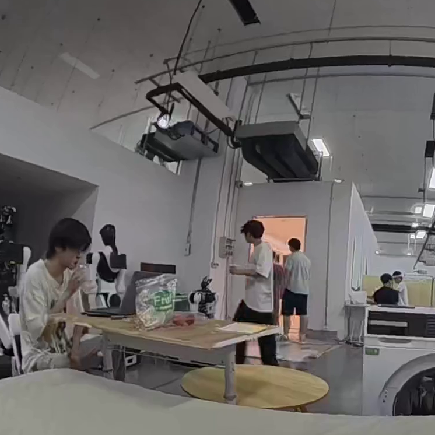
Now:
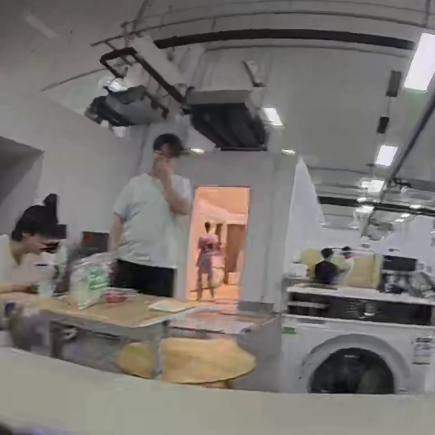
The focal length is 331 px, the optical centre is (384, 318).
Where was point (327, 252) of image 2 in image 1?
[386, 278]
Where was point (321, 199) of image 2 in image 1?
[375, 227]
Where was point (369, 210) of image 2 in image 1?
[423, 235]
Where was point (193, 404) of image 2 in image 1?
[275, 429]
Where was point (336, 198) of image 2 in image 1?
[390, 225]
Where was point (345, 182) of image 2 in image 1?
[398, 209]
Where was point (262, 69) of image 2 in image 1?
[306, 101]
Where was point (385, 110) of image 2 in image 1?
[431, 133]
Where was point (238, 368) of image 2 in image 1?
[312, 393]
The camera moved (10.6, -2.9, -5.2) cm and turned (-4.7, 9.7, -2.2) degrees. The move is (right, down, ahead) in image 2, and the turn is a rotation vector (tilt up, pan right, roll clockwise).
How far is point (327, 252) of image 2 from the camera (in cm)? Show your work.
Match in image 1: (386, 278)
Lens distortion: small
Without the rotation = (386, 278) rotated by (4.7, -9.7, 2.2) degrees = (331, 248)
Shift in x = 331 − 327 = 4 px, too small to triangulate
Depth by eye ≈ 603.6 cm
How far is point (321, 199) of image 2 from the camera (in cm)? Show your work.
Match in image 1: (375, 227)
Lens distortion: too large to triangulate
Depth by eye ≈ 743.1 cm
